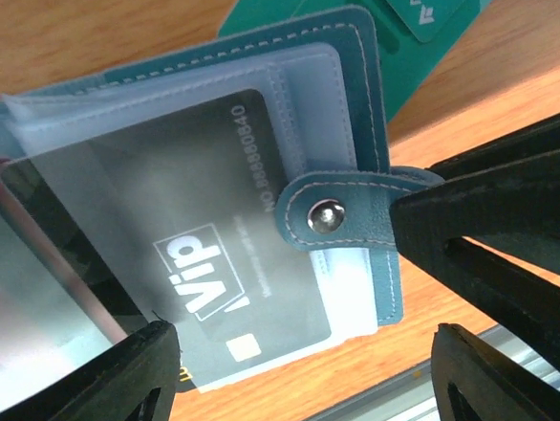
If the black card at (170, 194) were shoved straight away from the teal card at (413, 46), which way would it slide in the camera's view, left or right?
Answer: left
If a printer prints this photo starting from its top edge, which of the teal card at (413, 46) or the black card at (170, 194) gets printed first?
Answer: the teal card
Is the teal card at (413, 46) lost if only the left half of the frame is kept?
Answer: yes
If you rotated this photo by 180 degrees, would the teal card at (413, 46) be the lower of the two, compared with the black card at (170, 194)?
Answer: yes
